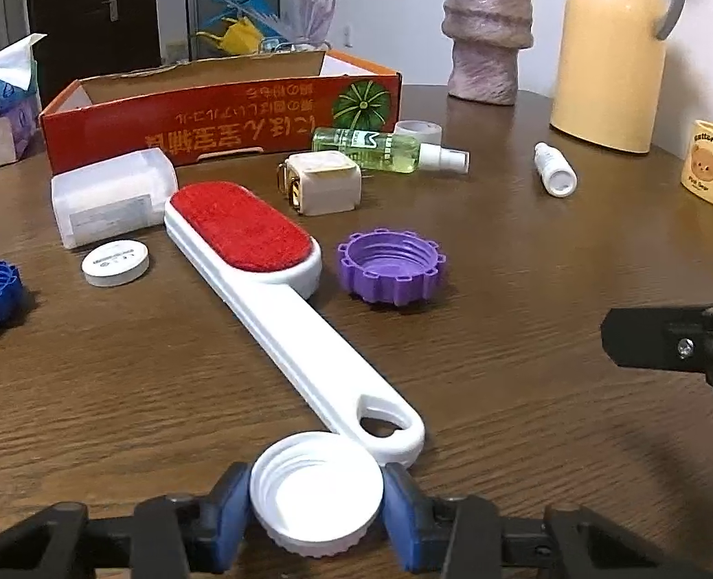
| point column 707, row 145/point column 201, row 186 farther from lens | Point column 707, row 145. |
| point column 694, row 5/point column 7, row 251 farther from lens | Point column 694, row 5. |
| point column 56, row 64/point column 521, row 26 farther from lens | Point column 56, row 64. |
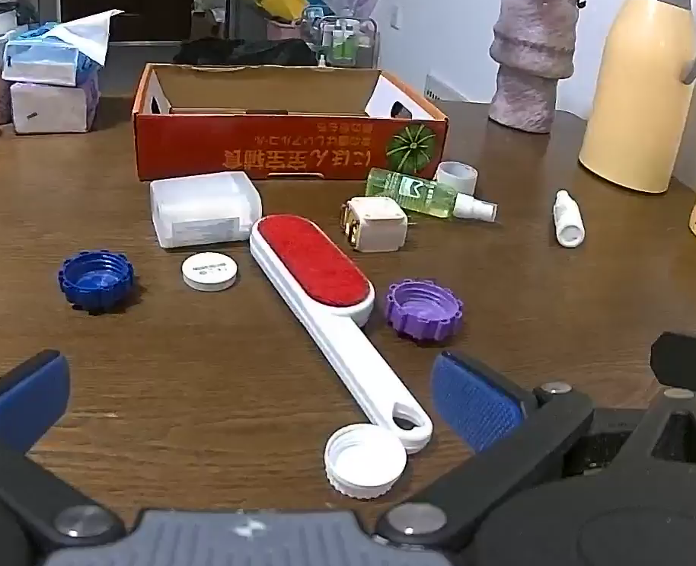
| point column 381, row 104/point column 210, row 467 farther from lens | Point column 381, row 104. |
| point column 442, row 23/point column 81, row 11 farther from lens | Point column 81, row 11. |
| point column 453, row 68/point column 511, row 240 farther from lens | Point column 453, row 68. |
